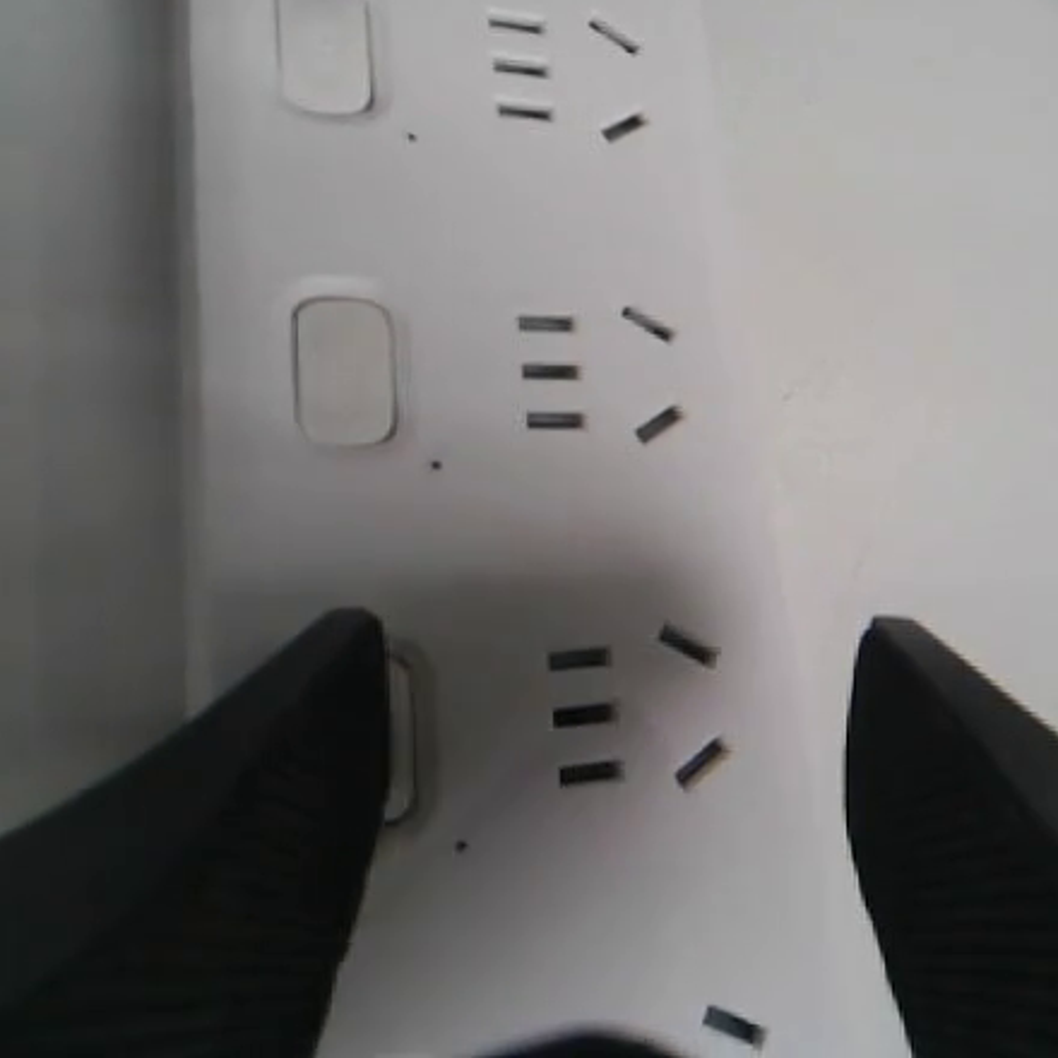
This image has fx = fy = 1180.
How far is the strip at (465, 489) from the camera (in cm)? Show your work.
Real span: about 7.1 cm
Opposite edges: (189, 535), (739, 444)
Span in pixels = sqrt((739 - 189)^2 + (535 - 444)^2) = 557 px
Depth = focal length * real span / span in pixels = 1180 * 7.1 / 557 = 15.0 cm
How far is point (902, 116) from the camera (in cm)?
22.8
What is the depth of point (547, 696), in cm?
14.1
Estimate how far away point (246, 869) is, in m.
0.079
